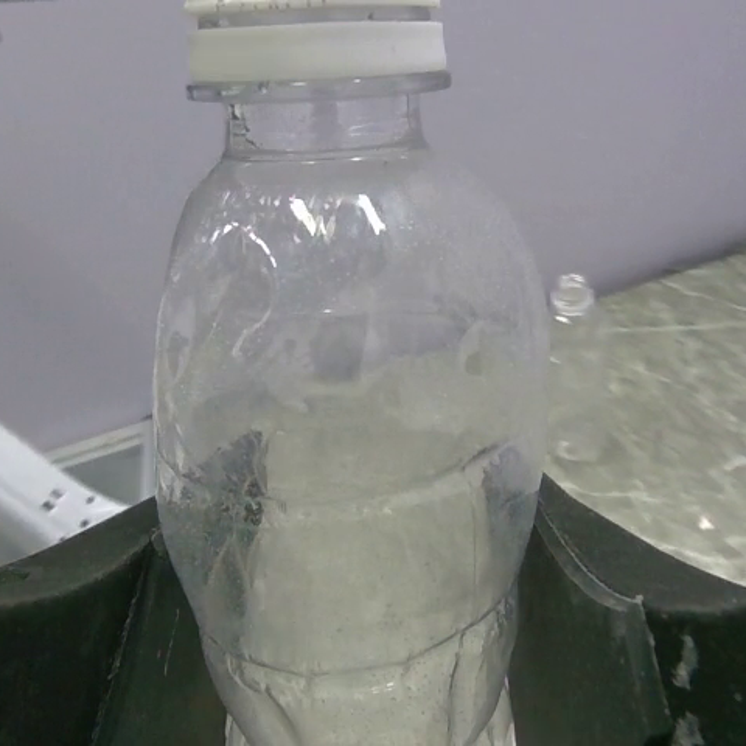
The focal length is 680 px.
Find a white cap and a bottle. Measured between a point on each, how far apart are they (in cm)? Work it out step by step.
White cap: at (275, 50), depth ~ 7.5 cm
Bottle: at (353, 350), depth ~ 7.9 cm
Difference in the image plane ~ 3.5 cm
Depth difference = 7.9 - 7.5 = 0.4 cm
Total distance = sqrt(difference in the image plane**2 + depth difference**2) = sqrt(3.5**2 + 0.4**2) = 3.5 cm
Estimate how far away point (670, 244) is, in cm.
85.0
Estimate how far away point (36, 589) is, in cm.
6.8
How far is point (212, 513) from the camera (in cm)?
8.2
